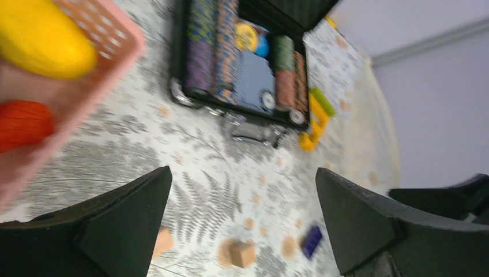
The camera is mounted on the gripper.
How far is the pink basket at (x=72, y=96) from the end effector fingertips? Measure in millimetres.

About 211 millimetres

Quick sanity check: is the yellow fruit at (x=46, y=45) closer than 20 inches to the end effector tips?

Yes

